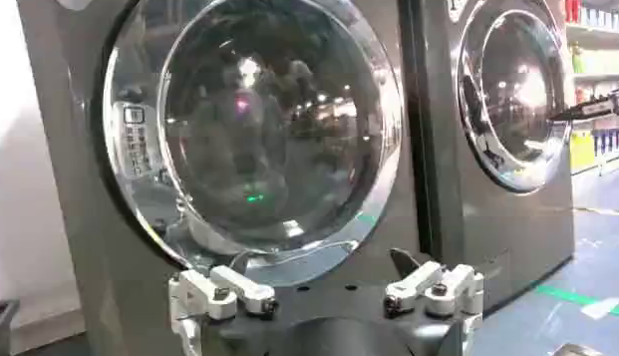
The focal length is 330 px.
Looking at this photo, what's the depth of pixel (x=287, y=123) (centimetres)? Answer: 61.5
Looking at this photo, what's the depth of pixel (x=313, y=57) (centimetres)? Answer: 60.6
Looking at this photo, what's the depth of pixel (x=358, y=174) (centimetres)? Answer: 64.6
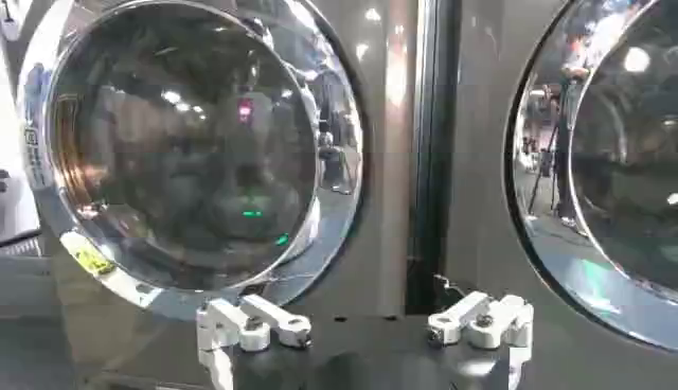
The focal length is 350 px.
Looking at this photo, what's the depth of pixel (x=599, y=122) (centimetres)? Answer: 48.3
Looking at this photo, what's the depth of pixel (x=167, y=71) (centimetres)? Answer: 54.3
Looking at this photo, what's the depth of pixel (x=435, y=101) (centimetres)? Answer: 52.9
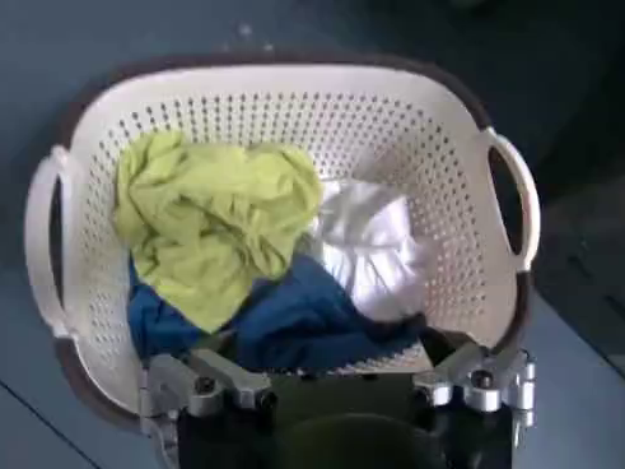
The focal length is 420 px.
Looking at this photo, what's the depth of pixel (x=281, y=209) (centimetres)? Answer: 48.1
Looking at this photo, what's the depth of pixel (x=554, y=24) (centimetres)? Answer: 78.2
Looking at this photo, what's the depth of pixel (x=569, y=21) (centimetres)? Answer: 78.9
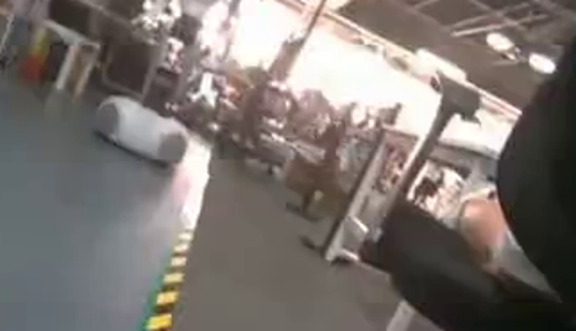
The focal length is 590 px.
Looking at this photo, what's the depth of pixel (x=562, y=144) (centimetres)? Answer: 56.7
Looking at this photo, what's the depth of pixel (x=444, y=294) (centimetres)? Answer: 67.3
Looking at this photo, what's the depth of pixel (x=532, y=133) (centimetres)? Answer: 59.6
